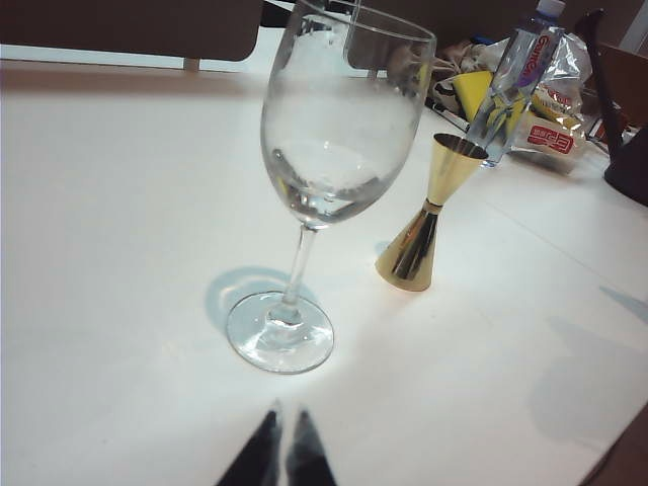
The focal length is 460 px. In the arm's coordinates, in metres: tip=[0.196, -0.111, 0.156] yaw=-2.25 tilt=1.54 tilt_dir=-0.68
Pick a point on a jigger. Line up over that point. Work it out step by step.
Jigger: pixel (403, 263)
Spot straight below the gripper: below the picture
Gap right in the picture ≈ 0.089 m
Gap up in the picture ≈ 0.261 m
Picture right, in the arm's axes = (cos(yaw), sin(yaw)) = (cos(-2.25), sin(-2.25)) = (-0.628, -0.778)
Picture up, in the arm's axes = (-sin(yaw), cos(yaw)) = (0.778, -0.628)
Move = gap right * picture right + gap up * picture up = 0.089 * (-0.628, -0.778) + 0.261 * (0.778, -0.628) = (0.147, -0.233) m
Target = tip + move = (0.196, -0.111) + (0.147, -0.233) = (0.343, -0.344) m
Distance to move = sqrt(0.147^2 + (-0.233)^2) = 0.275 m
Lined up to begin with (within 0.02 m)? 0.275 >= 0.02, so no
